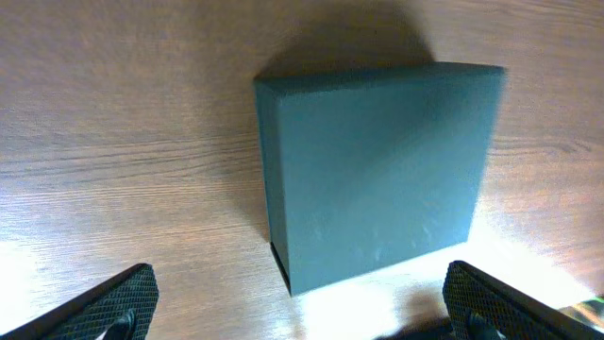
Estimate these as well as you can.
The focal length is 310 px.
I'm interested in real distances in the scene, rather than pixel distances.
The estimated distance from the spot at pixel (147,57) to the spot at pixel (379,42) is 21.5 centimeters.
From the look of it, the spot at pixel (188,144) is 28.3 centimeters from the camera.
From where the picture was taken, the spot at pixel (225,141) is about 29.2 centimeters away.
